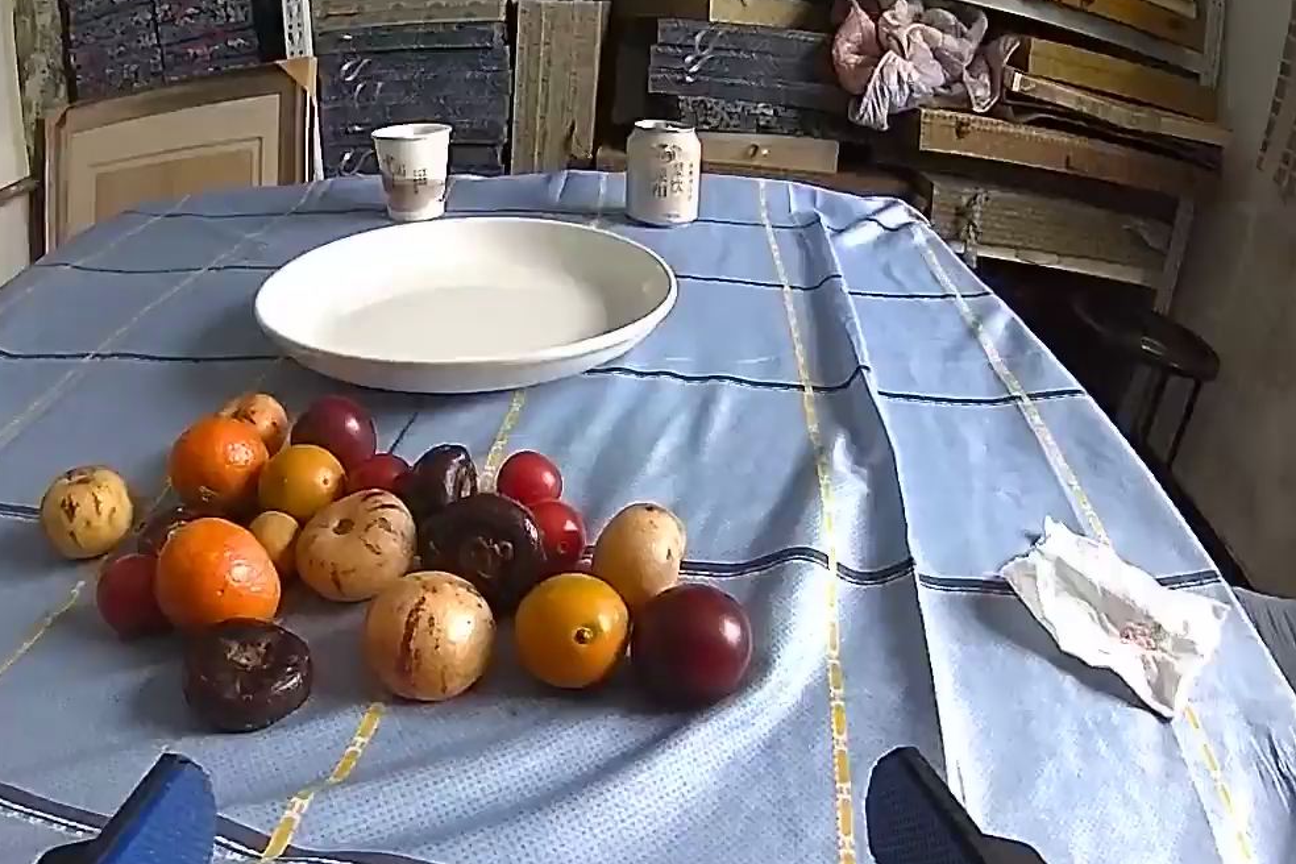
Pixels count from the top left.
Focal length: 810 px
If one sentence says the paper cup is not left of centre and another says the paper cup is not right of centre, which sentence is wrong, the second or the first?

The first.

To hold on to the paper cup with a single half-width crop, which side should I cut away, right or left?

Right.

With two side-by-side cameras at this spot, which would have the smaller pixel offset between views: the paper cup or the yellow fruit at (x=573, y=617)?

The paper cup.

If a point cloud filter discards everything beyond a cutoff distance, which of the yellow fruit at (x=573, y=617) or the paper cup could survive while the other is cut?

The yellow fruit.

